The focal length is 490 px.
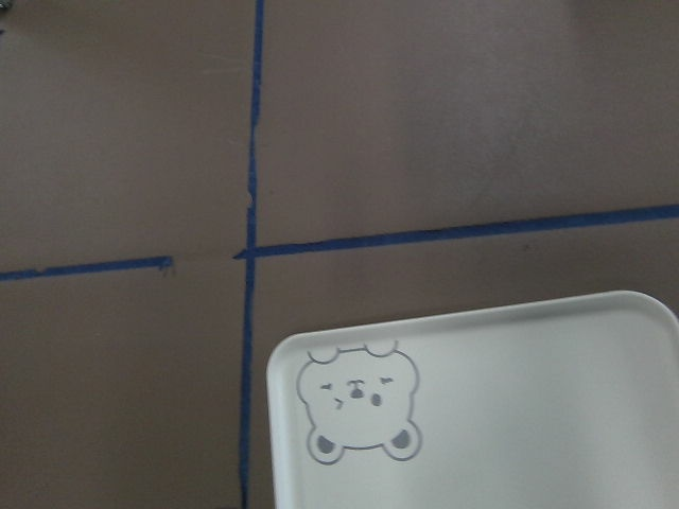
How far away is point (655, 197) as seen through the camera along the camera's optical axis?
362 mm

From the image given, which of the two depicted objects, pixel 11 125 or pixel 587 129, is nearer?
pixel 587 129

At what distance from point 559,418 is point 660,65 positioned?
283mm

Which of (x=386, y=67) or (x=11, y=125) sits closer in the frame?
(x=386, y=67)

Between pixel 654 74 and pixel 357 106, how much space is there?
242 mm

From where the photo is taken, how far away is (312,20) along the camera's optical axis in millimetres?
498

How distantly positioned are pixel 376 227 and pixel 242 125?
0.18 metres

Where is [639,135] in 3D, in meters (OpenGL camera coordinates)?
(0.229, 0.090, -0.375)

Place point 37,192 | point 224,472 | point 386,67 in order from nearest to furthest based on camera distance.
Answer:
point 224,472 → point 386,67 → point 37,192

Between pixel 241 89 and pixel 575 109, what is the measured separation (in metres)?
0.32

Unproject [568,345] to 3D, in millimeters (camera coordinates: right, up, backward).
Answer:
(165, -67, -357)

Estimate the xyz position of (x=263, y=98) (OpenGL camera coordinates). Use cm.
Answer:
(-7.8, 15.7, -49.6)

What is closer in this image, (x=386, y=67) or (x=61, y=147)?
(x=386, y=67)

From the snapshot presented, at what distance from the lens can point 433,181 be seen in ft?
1.37

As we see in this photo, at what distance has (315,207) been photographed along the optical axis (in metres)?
0.45

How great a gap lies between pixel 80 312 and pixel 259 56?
0.32 m

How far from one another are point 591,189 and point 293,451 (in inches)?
12.39

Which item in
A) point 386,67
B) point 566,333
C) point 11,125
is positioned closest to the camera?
point 566,333

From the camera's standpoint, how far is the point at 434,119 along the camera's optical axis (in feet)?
1.42

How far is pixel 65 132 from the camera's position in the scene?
1.894 ft

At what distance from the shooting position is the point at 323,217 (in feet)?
1.46

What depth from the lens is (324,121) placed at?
0.47 meters

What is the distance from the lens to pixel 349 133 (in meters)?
0.46
